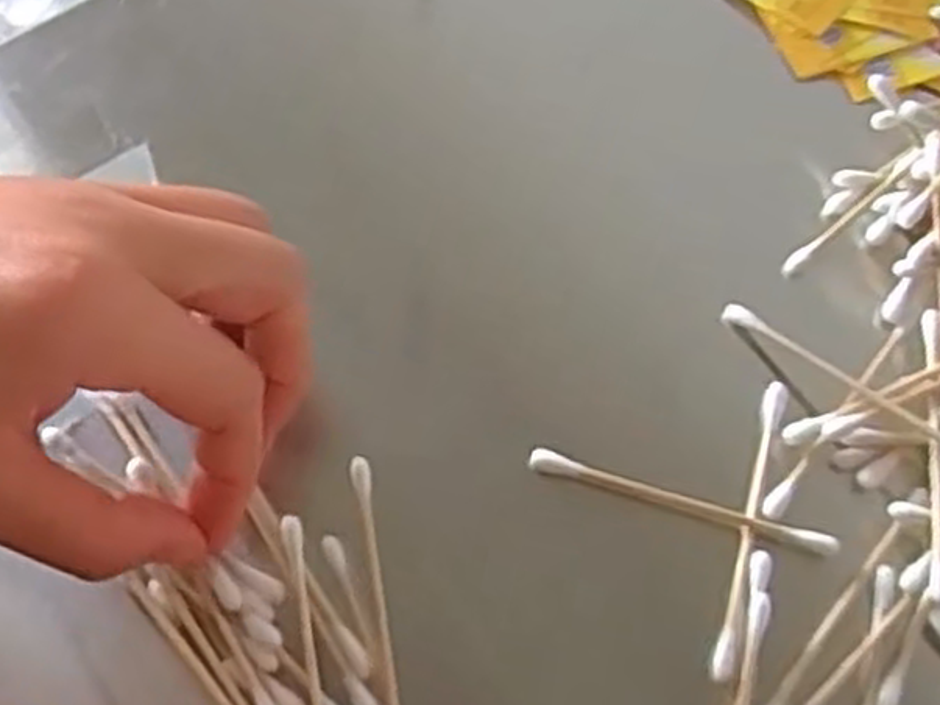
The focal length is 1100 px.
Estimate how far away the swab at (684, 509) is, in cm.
26.3
